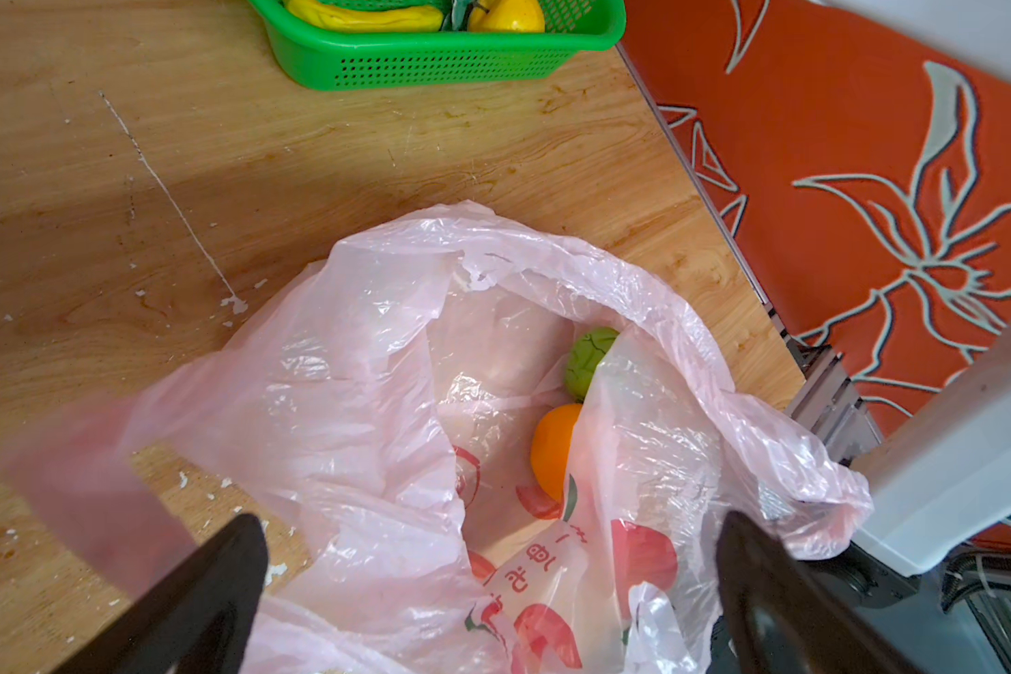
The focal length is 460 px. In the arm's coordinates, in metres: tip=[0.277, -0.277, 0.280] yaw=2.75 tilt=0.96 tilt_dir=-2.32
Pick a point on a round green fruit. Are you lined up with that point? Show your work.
Round green fruit: at (592, 358)
Where the gripper would land, going straight down: (351, 514)
Error right in the picture ≈ 0.197 m
Error up in the picture ≈ 0.102 m
Picture right, in the arm's axes = (cos(yaw), sin(yaw)) = (cos(2.75), sin(2.75)) = (-0.924, 0.382)
Picture up, in the arm's axes = (-sin(yaw), cos(yaw)) = (-0.382, -0.924)
Move = error right × picture right + error up × picture up = 0.197 × (-0.924, 0.382) + 0.102 × (-0.382, -0.924) = (-0.221, -0.019) m
Target = tip + move = (0.277, -0.277) + (-0.221, -0.019) = (0.056, -0.296) m
Distance to move = √((-0.221)² + (-0.019)²) = 0.222 m
Lined up (within 0.02 m)? 0.222 ≥ 0.02, so no
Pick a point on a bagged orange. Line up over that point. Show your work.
Bagged orange: at (556, 449)
Where the gripper would land, going straight down: (351, 514)
Error right in the picture ≈ 0.170 m
Error up in the picture ≈ 0.037 m
Picture right, in the arm's axes = (cos(yaw), sin(yaw)) = (cos(2.75), sin(2.75)) = (-0.924, 0.382)
Picture up, in the arm's axes = (-sin(yaw), cos(yaw)) = (-0.382, -0.924)
Move = error right × picture right + error up × picture up = 0.170 × (-0.924, 0.382) + 0.037 × (-0.382, -0.924) = (-0.171, 0.031) m
Target = tip + move = (0.277, -0.277) + (-0.171, 0.031) = (0.106, -0.246) m
Distance to move = √((-0.171)² + 0.031²) = 0.174 m
Lined up already (within 0.02 m)? 0.174 ≥ 0.02, so no
